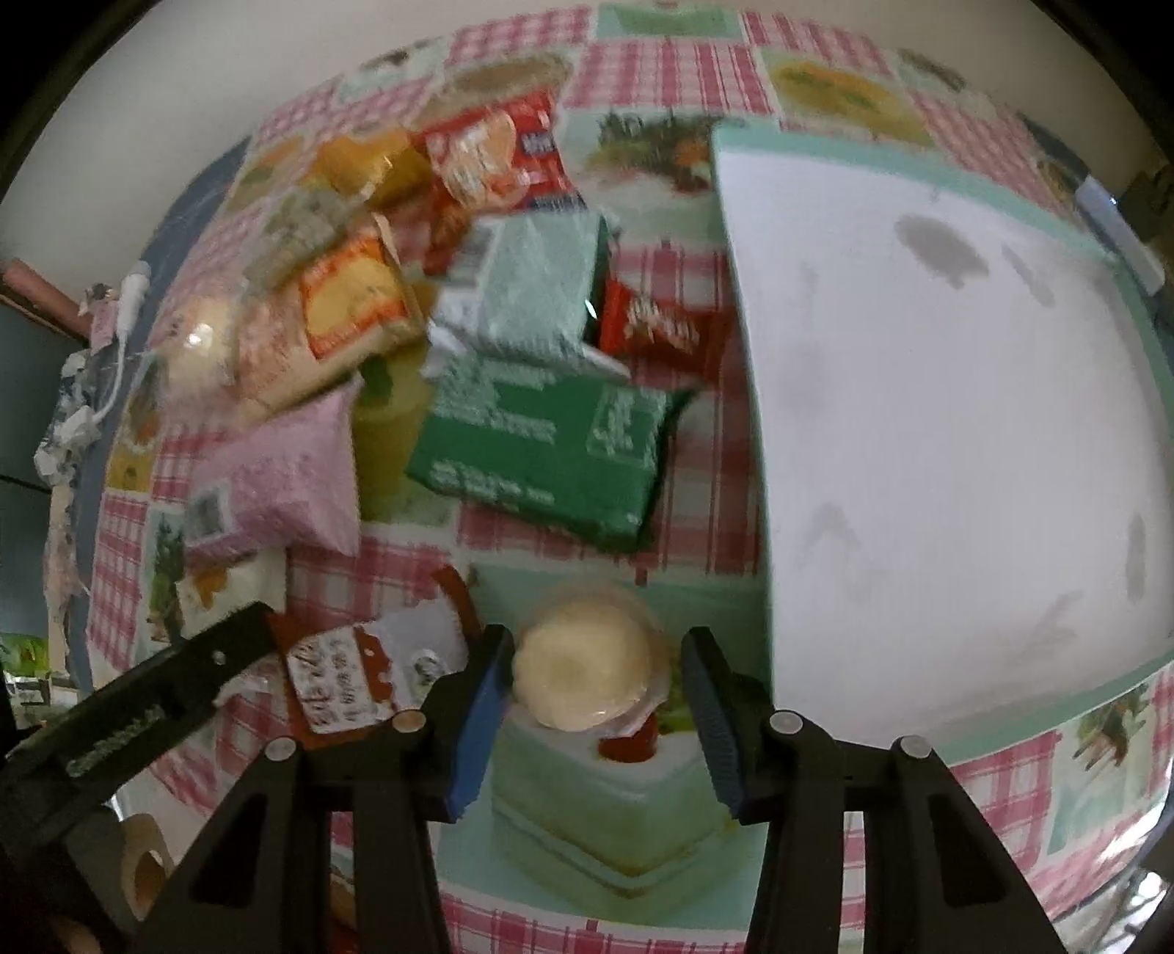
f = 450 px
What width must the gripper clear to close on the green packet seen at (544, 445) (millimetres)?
I'd put it at 41 millimetres.

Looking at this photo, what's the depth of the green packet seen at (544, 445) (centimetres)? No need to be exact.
12 centimetres, roughly.

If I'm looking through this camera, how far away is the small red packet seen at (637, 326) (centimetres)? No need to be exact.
Depth: 13 centimetres.

